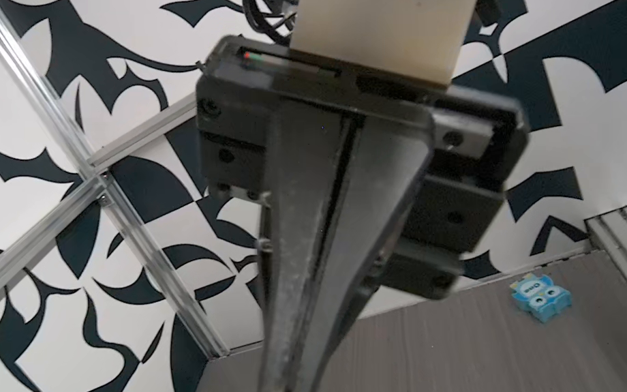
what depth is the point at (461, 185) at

151 millimetres.

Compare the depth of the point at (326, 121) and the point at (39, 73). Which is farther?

The point at (39, 73).

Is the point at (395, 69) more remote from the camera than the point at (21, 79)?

Nope.

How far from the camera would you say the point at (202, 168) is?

165 millimetres.

